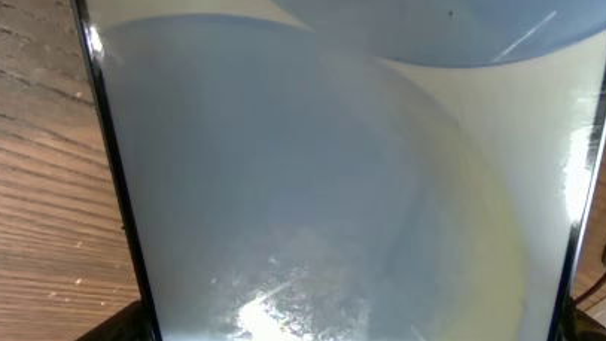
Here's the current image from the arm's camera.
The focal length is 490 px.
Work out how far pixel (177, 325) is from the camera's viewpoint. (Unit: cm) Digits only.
8.9
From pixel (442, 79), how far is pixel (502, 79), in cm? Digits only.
0.8
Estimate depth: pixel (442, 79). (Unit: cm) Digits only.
6.4
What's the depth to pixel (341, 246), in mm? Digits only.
78
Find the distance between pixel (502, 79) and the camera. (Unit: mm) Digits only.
63
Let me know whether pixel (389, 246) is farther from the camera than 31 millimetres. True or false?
true
